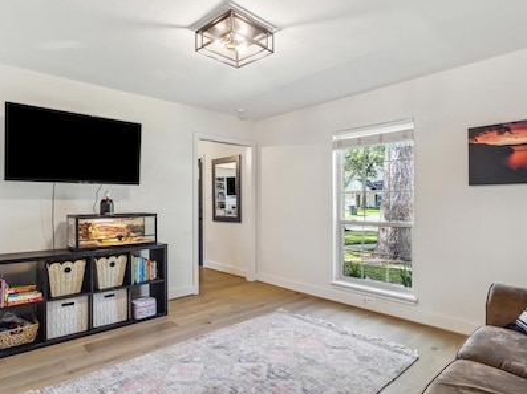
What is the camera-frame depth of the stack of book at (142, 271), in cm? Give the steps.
Edge pixels: (139, 255), (139, 283)
Actual size across the view ≈ 29.2 cm
Size in the image = 283 - 255 = 28 px
Focal length ≈ 340 px
Distance from the camera = focal length * actual size / size in the image = 340 * 29.2 / 28 = 354.6 cm
